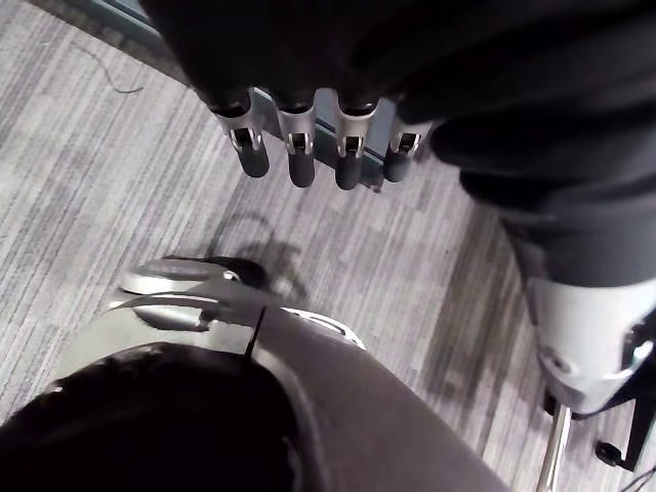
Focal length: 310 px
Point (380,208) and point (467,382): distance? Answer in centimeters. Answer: 45.2 centimeters
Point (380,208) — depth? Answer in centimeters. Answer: 65.9 centimeters
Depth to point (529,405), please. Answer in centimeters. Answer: 78.3 centimeters
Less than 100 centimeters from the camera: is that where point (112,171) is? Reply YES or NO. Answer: YES
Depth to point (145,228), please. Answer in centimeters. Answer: 52.8 centimeters
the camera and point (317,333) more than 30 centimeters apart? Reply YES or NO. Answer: NO
